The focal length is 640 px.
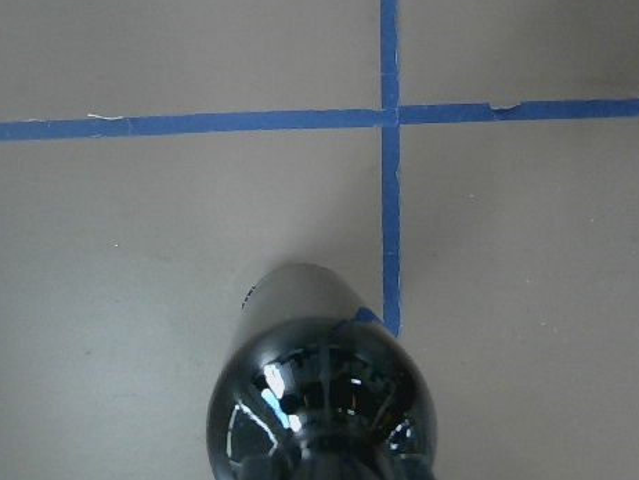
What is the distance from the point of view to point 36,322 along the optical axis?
36.4cm

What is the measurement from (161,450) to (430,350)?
0.17 m

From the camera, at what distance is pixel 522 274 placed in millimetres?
370

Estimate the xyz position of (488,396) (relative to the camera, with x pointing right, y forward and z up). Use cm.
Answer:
(9.9, 37.6, -9.1)

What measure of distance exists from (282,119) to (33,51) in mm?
143

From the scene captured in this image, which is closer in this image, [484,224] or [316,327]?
[316,327]

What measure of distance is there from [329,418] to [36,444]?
268mm

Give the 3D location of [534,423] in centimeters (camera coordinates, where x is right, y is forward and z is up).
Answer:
(12.6, 37.8, -10.8)

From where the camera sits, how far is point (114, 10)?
35.0 cm

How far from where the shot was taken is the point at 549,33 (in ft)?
1.18

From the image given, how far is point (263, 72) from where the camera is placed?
0.35 meters

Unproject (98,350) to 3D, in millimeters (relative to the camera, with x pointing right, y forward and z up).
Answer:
(-129, 366, -65)

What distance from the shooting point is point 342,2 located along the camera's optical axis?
353 mm

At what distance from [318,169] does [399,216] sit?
0.05m

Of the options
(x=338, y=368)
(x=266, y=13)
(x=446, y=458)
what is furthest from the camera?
(x=446, y=458)

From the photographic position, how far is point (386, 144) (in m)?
0.36

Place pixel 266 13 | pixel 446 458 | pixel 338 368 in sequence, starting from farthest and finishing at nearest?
pixel 446 458 → pixel 266 13 → pixel 338 368

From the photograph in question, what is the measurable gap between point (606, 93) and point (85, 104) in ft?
0.95

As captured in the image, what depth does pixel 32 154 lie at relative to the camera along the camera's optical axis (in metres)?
0.35

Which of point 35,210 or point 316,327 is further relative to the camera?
point 35,210

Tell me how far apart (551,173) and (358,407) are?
23.4cm

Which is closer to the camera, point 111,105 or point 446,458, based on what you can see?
point 111,105

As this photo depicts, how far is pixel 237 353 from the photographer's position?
0.21 meters
